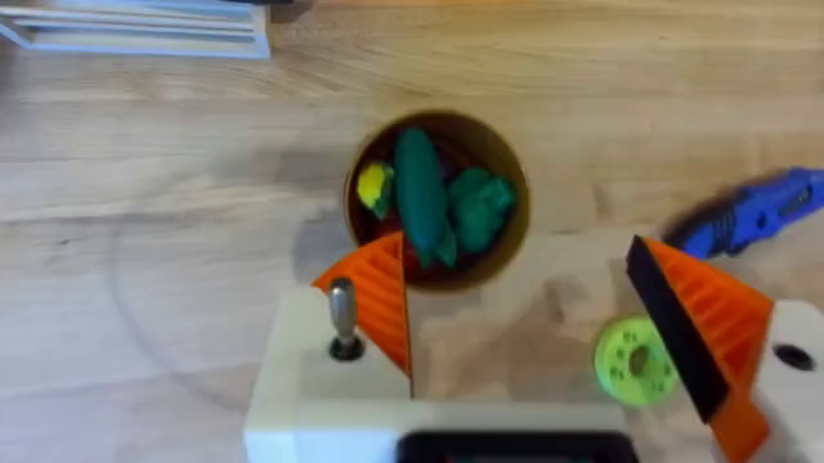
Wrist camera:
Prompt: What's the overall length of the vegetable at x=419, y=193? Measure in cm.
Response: 10.1

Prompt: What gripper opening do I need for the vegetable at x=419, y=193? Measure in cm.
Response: 3.6

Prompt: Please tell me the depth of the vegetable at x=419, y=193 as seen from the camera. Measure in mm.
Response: 326

